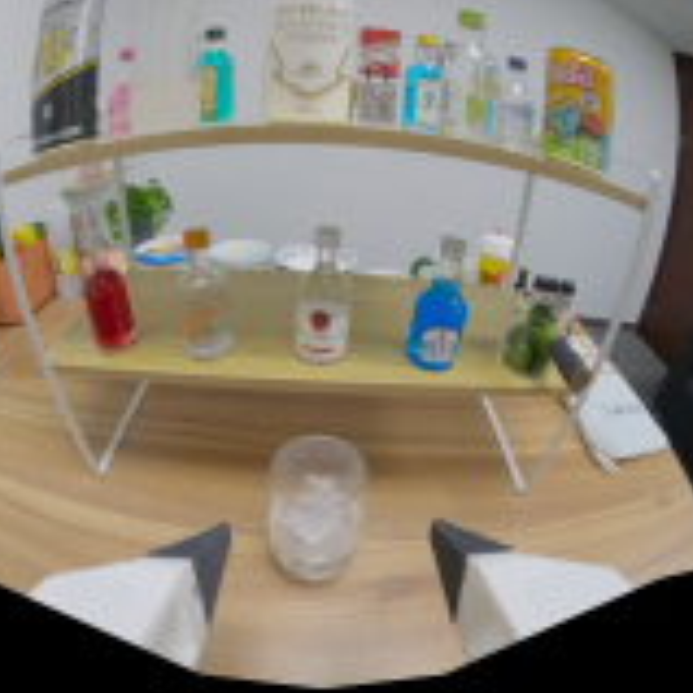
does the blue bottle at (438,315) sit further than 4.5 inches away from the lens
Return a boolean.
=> true
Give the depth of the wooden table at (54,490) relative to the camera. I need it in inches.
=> 12.0 inches
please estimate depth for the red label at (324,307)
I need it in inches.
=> 10.1 inches
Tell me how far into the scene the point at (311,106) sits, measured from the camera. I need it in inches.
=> 7.1 inches
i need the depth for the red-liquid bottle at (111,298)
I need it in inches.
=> 9.8 inches
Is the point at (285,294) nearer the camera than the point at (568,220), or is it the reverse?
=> the point at (285,294)
